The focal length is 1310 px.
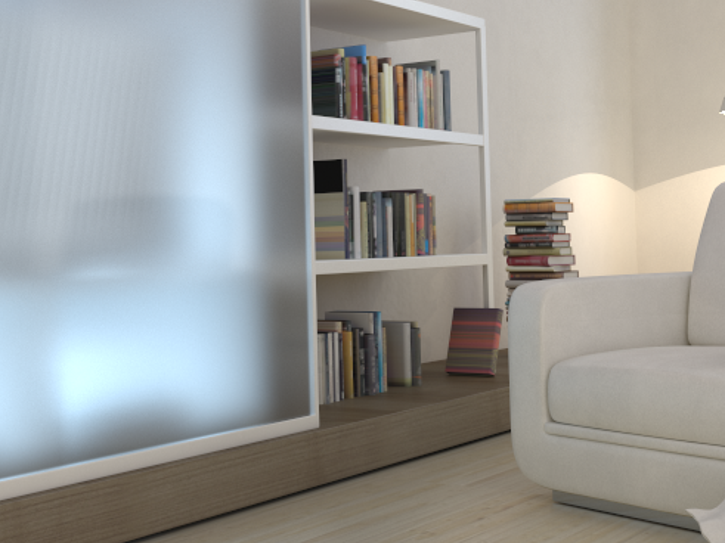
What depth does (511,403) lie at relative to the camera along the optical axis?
358 cm

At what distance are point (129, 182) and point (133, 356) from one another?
1.36 ft

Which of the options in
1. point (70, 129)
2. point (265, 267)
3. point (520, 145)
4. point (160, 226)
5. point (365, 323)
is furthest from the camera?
point (520, 145)

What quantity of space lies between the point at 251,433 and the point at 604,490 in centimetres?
91

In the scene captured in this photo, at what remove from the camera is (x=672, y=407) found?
315 centimetres

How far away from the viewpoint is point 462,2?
6020 millimetres

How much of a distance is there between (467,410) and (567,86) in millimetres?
3036

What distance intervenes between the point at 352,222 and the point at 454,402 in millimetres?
686

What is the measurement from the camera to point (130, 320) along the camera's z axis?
3.09 metres

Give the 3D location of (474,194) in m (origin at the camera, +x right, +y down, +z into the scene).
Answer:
(0.51, -0.36, 6.10)

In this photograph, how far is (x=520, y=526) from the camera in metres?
3.24

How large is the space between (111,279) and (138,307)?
11cm

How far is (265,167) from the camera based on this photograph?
3547 mm

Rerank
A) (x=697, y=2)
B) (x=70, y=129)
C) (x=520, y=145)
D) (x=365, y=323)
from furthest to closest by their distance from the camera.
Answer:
(x=697, y=2)
(x=520, y=145)
(x=365, y=323)
(x=70, y=129)

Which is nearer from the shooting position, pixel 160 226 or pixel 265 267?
pixel 160 226

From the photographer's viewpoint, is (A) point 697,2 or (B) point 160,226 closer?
(B) point 160,226

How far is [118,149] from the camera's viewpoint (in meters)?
3.05

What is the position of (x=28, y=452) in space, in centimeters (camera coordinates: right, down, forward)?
(-72, 39, 281)

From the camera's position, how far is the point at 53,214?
9.41ft

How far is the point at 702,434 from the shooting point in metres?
3.10

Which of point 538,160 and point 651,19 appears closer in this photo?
point 538,160

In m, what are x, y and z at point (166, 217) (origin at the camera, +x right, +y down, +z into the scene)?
(-0.48, -0.13, 3.20)

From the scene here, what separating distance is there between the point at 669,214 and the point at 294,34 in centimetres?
452
